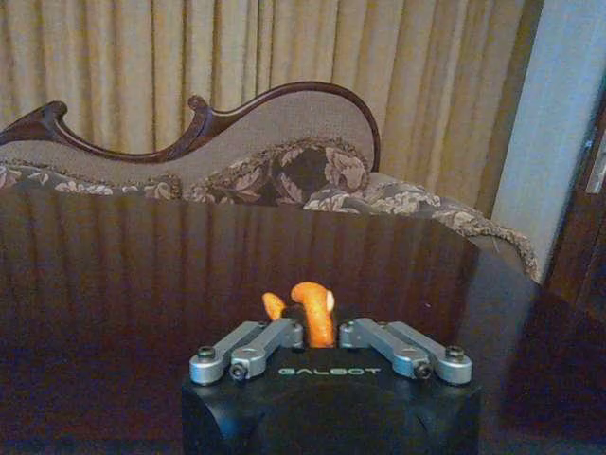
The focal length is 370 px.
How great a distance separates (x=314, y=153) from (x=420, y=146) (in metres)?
1.159

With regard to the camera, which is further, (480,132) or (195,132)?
(480,132)

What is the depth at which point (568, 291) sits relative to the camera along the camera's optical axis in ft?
5.034

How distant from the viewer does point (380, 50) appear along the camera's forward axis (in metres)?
2.064

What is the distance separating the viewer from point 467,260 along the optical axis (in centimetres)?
37.9

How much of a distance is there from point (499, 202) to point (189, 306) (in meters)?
2.043

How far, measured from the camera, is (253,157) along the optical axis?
139.8 cm

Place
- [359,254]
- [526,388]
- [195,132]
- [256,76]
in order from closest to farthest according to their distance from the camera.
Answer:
1. [526,388]
2. [359,254]
3. [195,132]
4. [256,76]

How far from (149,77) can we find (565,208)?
207.5cm

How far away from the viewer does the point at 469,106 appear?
7.297ft

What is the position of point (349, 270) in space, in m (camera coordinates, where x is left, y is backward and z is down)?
(-0.045, -0.327, 0.036)

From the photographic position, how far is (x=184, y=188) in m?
1.534

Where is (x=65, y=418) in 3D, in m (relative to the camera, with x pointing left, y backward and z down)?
(0.098, -0.154, 0.079)

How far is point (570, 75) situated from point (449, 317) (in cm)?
177.1

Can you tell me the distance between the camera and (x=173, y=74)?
1.967 meters

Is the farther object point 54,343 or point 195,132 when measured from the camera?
point 195,132

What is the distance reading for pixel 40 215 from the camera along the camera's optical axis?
0.379 m

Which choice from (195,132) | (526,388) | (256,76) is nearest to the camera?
(526,388)

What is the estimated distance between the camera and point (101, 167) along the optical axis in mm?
1510

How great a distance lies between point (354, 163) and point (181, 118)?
1.139 m

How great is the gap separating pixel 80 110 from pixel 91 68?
22.4 centimetres

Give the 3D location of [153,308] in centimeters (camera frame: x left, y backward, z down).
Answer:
(9.4, -23.8, 5.1)
